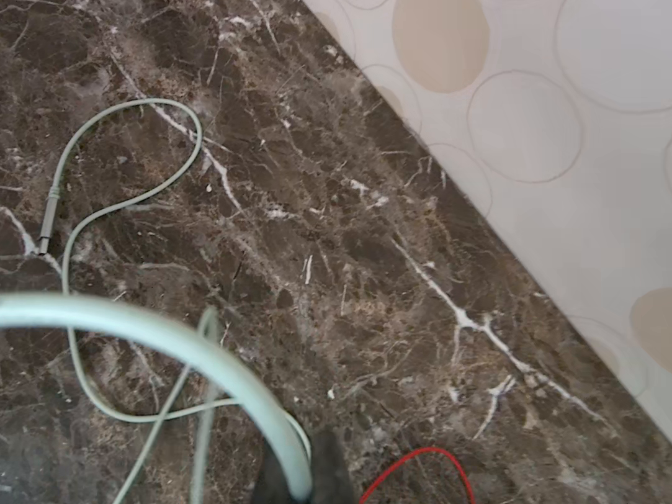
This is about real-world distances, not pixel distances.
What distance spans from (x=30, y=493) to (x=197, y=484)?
0.117 metres

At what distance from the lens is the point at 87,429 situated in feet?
1.029

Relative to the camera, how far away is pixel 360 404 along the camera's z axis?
379 millimetres

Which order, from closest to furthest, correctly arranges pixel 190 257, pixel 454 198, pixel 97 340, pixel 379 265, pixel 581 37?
pixel 581 37
pixel 97 340
pixel 190 257
pixel 379 265
pixel 454 198

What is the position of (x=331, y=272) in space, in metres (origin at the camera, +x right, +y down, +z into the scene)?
(-0.006, 0.017, 0.401)

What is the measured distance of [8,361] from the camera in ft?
1.009

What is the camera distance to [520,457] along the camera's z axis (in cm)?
41.1

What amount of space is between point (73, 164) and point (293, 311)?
0.771 feet

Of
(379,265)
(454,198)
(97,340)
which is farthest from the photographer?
(454,198)

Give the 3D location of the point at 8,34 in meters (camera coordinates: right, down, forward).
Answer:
(-0.318, -0.197, 0.364)

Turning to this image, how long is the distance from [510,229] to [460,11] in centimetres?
21.4

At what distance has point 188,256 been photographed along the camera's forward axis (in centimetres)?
36.6

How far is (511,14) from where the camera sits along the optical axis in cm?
33.0

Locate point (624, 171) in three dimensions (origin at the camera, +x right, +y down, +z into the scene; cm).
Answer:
(22.4, -6.1, 34.3)

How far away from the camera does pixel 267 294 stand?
0.378 meters

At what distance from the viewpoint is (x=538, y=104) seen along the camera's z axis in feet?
1.180

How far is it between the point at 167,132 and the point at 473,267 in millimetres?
334

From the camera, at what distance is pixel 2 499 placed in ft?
0.948

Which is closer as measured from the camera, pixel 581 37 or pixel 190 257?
pixel 581 37

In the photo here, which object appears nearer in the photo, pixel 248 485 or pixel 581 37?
pixel 581 37

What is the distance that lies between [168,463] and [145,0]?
421mm

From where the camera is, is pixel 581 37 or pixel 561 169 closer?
pixel 581 37

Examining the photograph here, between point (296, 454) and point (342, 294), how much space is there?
31.7 cm
